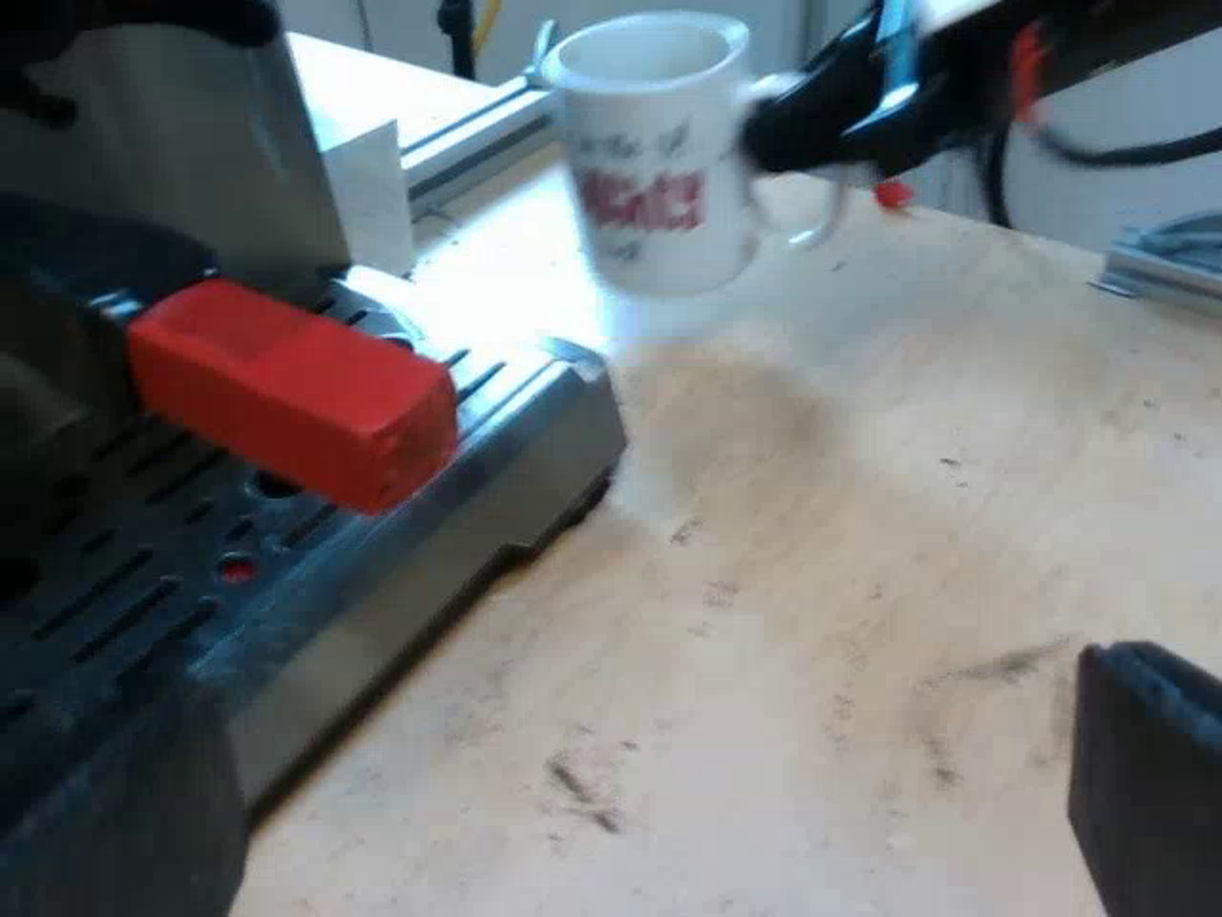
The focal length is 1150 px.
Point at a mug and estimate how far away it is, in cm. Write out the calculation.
Location: (659, 163)
Endpoints: (567, 161), (738, 148)
Size in pixels = √((738 − 567)² + (161 − 148)²) = 171 px
True size ≈ 7.0 cm
Distance from the camera = focal length × true size ÷ size in pixels = 1150 × 7.0 ÷ 171 = 47.1 cm
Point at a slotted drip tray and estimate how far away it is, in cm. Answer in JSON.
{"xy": [382, 537], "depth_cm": 34.0}
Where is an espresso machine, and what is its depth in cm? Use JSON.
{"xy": [191, 172], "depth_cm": 39.2}
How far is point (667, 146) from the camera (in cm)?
45.1
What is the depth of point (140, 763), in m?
0.101
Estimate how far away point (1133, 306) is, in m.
0.566
